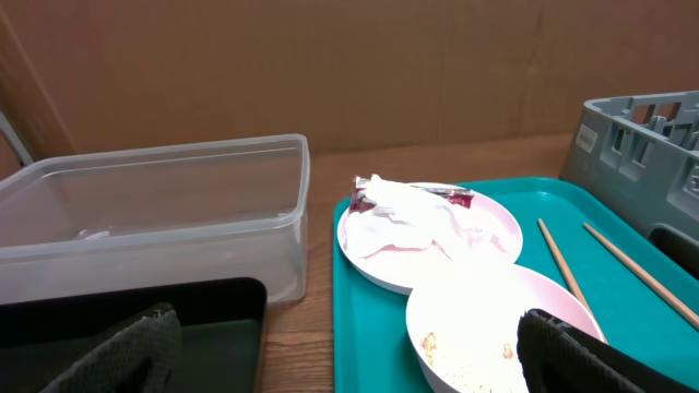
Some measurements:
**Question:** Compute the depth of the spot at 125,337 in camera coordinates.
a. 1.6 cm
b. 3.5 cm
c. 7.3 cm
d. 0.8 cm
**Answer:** c

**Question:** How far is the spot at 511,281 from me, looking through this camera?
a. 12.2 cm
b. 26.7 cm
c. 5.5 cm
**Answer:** b

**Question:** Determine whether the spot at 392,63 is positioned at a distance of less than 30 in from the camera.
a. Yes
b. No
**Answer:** a

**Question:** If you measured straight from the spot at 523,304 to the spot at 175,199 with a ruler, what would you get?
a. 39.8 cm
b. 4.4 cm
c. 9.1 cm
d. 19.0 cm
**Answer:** a

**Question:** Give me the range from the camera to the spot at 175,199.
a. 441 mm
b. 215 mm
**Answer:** a

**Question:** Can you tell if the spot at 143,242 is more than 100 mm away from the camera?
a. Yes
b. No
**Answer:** a

